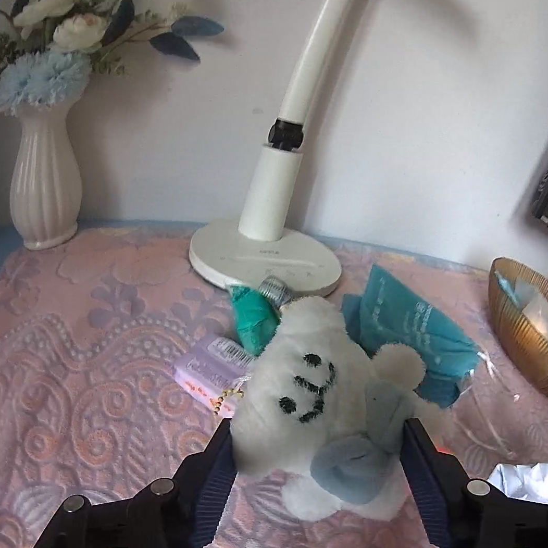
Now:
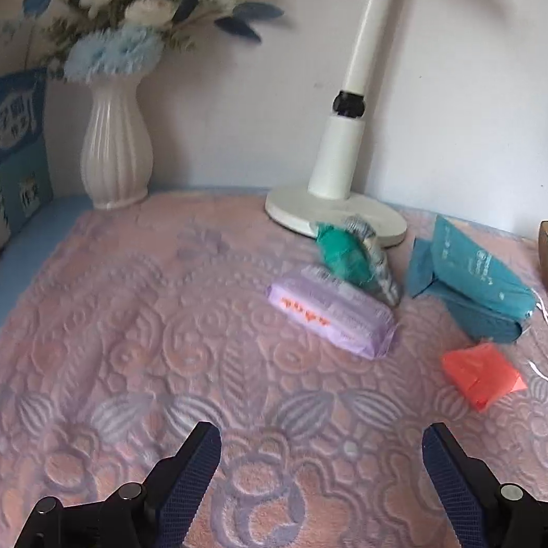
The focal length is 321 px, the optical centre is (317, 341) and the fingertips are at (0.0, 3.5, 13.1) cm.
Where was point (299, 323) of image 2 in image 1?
[205, 407]
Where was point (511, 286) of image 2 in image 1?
[451, 343]
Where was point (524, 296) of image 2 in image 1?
[464, 354]
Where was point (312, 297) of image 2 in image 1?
[217, 380]
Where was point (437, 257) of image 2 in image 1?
[366, 318]
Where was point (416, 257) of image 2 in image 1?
[345, 315]
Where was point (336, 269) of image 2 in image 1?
[246, 343]
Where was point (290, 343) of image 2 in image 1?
[194, 432]
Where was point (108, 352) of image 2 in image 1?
[22, 436]
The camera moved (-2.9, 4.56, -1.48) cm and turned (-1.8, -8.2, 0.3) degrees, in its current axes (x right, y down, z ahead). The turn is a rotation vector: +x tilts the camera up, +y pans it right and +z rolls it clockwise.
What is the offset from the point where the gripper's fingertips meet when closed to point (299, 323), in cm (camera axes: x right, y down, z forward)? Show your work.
Match in image 1: (205, 407)
Lens distortion: small
Without the rotation = (205, 407) rotated by (1.8, 8.2, -0.3) degrees = (255, 395)
Parallax in y = 395 - 323 = 72 px
Pixels from centre = 395 - 341 = 54 px
Depth = (focal length * move down - pixels from centre * move ahead) / parallax = (321 * 4.56 - 54 * (-1.48)) / 72 = (1463.76 - (-79.92)) / 72 = 1543.68 / 72 = 21.4 cm
Right of the camera = (x - centre x) * depth / focal length = (299 - 317) * 21.4 / 321 = -1.2 cm
Down from the camera = (y - centre y) * depth / focal length = (323 - 341) * 21.4 / 321 = -1.2 cm
Offset = (right, down, depth) - fingertips = (-1.2, -1.2, 21.4) - (0.0, 3.5, 13.1) = (-1.2, -4.7, 8.3) cm
If I closed now, would that point be between the fingertips? no
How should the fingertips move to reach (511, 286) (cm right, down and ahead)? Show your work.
Match in image 1: (451, 343)
Lens distortion: too large to triangulate
Depth by eye: about 26.2 cm
Right of the camera: about 18.4 cm
Down from the camera: about -5.2 cm
Offset = (right, down, depth) - fingertips = (18.4, -5.2, 26.2) - (0.0, 3.5, 13.1) = (18.4, -8.7, 13.1) cm
If I closed now, would that point be between the fingertips? no
